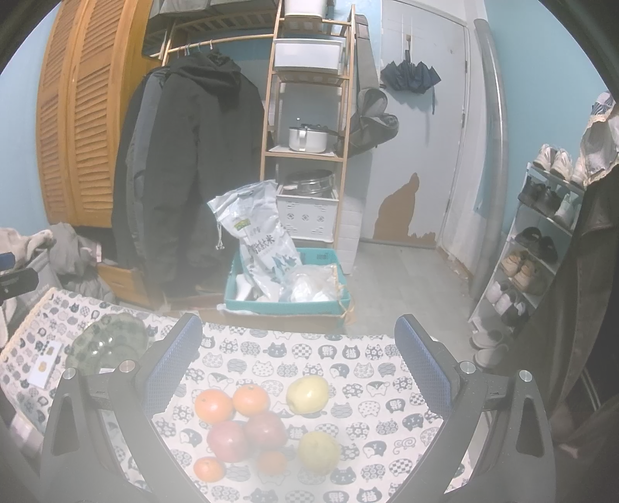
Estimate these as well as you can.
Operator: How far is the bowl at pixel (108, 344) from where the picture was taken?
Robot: About 40.5 cm
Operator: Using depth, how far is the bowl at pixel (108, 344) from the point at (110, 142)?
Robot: About 68.5 cm
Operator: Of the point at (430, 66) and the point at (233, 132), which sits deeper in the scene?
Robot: The point at (430, 66)
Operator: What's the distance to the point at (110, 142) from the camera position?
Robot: About 59.8 cm
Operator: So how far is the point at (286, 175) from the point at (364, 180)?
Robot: About 39.2 cm
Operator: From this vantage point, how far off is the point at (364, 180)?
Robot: About 112.2 cm
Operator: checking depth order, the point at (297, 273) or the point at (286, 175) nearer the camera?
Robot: The point at (297, 273)
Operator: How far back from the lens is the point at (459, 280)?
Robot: About 140.5 cm
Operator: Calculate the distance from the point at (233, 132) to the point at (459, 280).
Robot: About 163.6 cm
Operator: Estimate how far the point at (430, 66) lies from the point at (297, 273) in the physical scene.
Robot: About 166.7 cm
